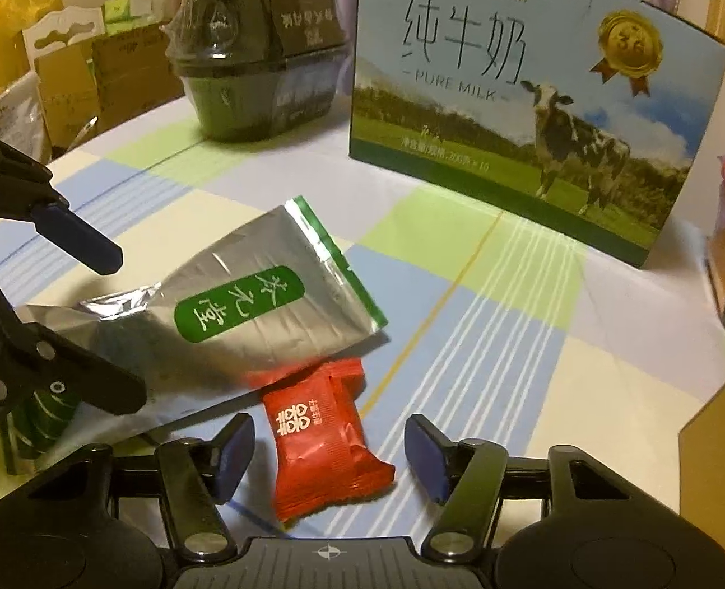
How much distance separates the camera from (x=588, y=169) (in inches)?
10.61

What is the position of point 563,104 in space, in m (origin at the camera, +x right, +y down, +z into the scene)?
(0.143, -0.135, 0.251)

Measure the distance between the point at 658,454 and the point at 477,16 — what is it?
0.294m

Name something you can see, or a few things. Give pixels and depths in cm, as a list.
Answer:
- foil bag [240, 321]: 16.9 cm
- red candy [323, 439]: 14.9 cm
- blue milk carton case [508, 92]: 26.6 cm

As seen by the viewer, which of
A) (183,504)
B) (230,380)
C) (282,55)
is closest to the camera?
(183,504)

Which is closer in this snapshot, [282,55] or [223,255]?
[223,255]

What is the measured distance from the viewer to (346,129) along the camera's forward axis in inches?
16.44

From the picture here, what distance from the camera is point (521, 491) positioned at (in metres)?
0.084

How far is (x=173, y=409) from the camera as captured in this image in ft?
0.525

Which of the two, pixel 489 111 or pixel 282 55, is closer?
pixel 489 111

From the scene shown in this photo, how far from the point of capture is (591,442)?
0.584 feet

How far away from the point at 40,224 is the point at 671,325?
1.312 feet

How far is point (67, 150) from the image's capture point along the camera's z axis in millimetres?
818

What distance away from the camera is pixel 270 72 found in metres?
0.323

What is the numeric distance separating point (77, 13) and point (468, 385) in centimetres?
154.5

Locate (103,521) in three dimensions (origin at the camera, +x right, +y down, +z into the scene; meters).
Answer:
(-0.041, 0.036, 0.051)

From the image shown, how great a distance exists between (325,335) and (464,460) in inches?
4.19

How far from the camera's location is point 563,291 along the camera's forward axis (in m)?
0.258
